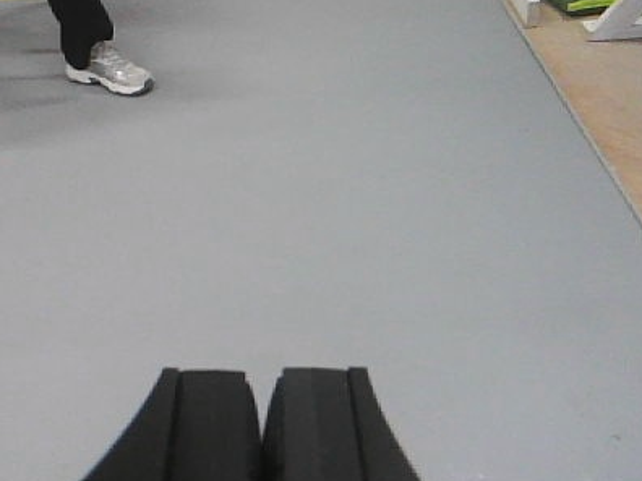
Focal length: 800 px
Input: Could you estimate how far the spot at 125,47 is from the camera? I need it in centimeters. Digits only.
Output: 247.2
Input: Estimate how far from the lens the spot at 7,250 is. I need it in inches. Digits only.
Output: 64.8
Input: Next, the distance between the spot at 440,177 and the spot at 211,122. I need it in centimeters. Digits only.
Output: 62.3
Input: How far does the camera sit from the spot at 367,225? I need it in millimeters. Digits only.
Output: 1675
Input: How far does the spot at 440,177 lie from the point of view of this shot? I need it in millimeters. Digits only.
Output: 1818
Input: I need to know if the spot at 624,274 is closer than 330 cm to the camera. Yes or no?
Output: yes
